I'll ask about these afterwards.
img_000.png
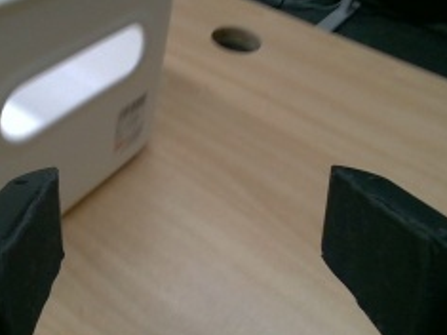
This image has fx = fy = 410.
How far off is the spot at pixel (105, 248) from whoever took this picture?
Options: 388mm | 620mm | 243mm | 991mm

243mm

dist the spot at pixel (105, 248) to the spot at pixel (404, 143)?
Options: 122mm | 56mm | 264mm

264mm

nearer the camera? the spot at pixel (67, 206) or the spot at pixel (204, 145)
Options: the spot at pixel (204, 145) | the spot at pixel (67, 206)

the spot at pixel (67, 206)

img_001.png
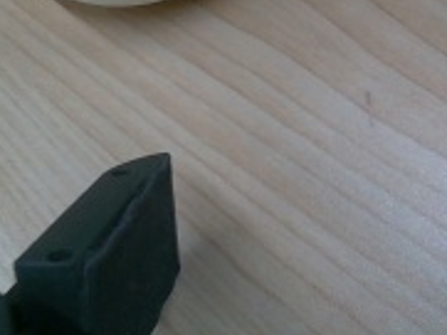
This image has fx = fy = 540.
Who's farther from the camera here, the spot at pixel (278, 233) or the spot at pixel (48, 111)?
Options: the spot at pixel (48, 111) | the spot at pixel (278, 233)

the spot at pixel (48, 111)

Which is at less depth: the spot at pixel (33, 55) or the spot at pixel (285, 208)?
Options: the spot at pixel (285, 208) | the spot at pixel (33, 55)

the spot at pixel (285, 208)

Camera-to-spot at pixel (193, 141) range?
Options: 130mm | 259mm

130mm

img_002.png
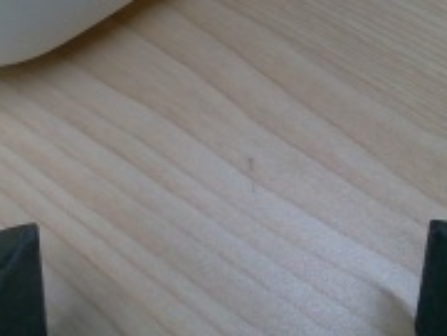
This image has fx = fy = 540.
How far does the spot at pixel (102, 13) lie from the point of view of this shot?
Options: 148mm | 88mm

148mm

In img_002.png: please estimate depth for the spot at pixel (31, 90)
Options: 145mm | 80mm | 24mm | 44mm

145mm

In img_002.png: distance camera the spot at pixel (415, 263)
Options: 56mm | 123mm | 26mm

123mm

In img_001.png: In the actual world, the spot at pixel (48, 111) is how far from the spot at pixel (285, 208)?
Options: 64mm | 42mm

64mm

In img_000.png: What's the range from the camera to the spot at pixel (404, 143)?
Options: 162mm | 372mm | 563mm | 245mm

372mm

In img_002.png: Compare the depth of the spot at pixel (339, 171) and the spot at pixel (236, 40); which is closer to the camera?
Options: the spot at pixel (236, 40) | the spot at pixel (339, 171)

the spot at pixel (339, 171)

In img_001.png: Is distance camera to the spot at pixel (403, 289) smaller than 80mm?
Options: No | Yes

No

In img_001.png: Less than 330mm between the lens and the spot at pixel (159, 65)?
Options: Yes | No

Yes

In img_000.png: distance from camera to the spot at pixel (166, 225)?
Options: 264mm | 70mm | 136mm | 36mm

264mm

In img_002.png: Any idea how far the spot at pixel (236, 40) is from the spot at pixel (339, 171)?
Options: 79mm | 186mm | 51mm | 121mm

51mm

